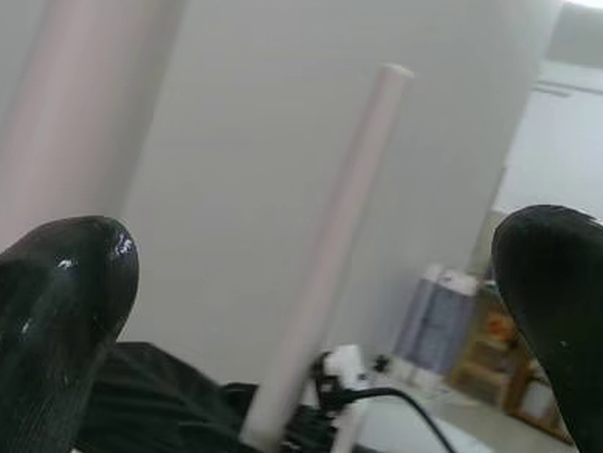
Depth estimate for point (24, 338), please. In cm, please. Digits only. 6.4
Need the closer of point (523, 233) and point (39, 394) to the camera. point (39, 394)
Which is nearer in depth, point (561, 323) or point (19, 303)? point (19, 303)
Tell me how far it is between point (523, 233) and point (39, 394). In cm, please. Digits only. 7.1
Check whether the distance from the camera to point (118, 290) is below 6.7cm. No.
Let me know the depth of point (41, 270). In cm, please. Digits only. 7.0
